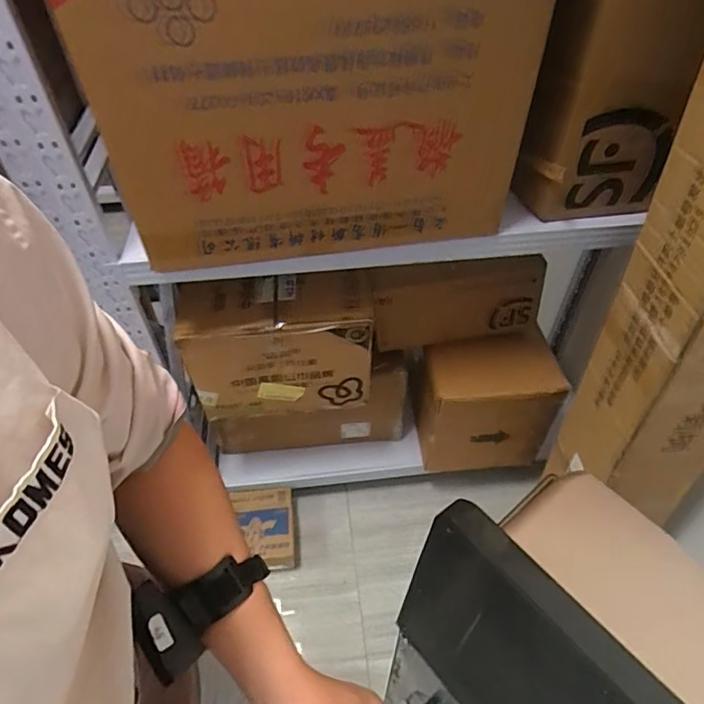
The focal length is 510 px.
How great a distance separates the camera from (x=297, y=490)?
1.489 m

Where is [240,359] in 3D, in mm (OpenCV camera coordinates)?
(-235, 16, 1066)

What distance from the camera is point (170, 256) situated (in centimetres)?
81.5

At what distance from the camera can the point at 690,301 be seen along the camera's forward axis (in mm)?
686

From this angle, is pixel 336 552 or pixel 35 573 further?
pixel 336 552

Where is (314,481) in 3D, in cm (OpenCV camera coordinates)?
(-11.1, 37.8, 148.4)

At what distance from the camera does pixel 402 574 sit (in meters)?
1.415

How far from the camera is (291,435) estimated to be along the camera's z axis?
148.0 centimetres

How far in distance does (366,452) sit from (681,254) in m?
1.004

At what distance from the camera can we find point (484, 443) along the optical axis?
1.349m

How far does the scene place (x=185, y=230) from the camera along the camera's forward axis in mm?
782

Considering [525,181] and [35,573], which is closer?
[35,573]

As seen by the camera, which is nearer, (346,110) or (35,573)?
(35,573)

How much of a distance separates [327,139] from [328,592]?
116.9cm

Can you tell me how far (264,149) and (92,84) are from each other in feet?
0.724

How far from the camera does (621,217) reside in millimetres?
891

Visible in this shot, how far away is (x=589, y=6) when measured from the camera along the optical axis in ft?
1.986

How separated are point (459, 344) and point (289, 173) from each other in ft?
2.237

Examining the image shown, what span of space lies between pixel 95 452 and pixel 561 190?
32.64 inches

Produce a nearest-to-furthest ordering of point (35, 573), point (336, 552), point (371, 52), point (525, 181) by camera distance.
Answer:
point (35, 573) < point (371, 52) < point (525, 181) < point (336, 552)

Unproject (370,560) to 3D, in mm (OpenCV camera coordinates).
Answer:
(54, 596, 1449)

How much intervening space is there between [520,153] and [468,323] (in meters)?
0.500

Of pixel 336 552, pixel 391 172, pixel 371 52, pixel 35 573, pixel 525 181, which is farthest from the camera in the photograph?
pixel 336 552
